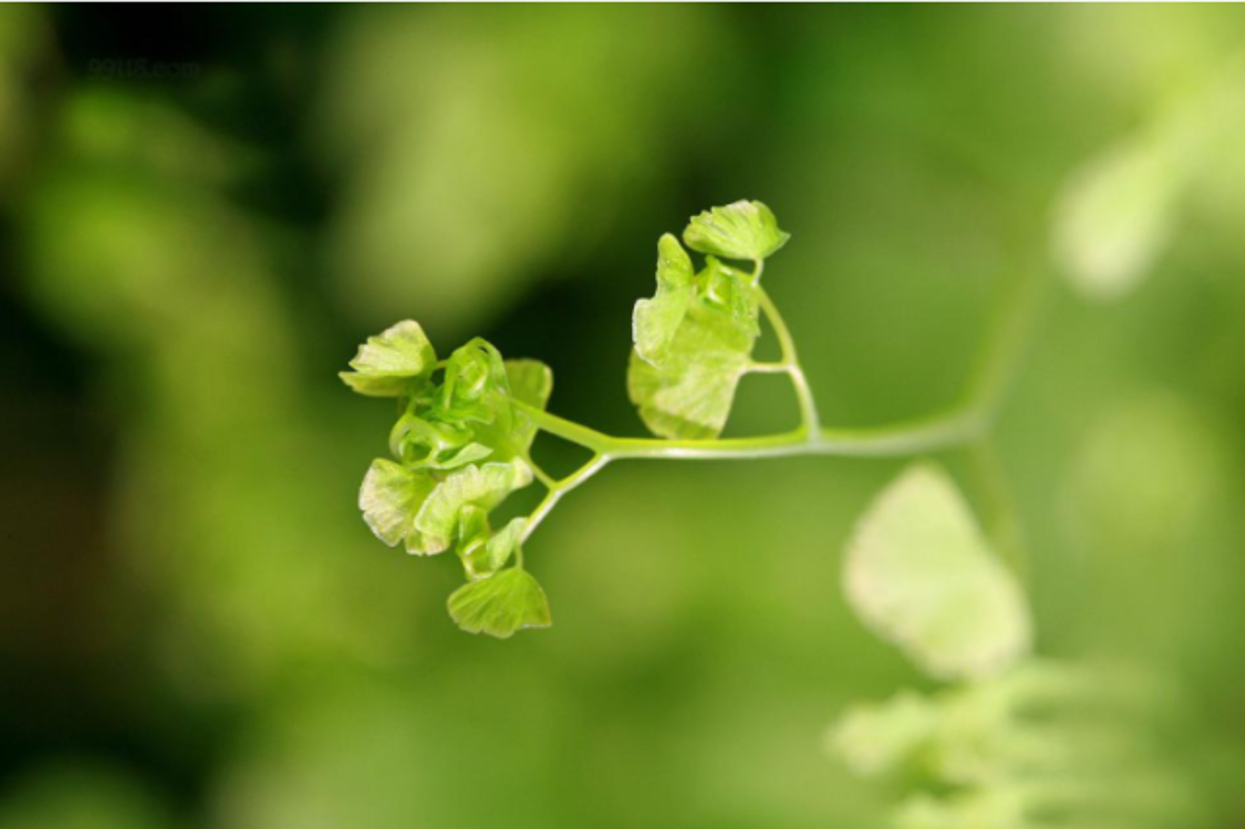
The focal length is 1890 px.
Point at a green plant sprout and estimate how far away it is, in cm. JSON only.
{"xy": [675, 405], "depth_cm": 13.5}
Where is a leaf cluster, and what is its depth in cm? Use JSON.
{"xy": [456, 466], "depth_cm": 12.5}
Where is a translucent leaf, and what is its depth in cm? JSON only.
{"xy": [936, 580], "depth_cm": 17.1}
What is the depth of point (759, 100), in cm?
23.5
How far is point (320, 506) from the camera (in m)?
0.248
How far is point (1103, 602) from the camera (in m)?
0.224
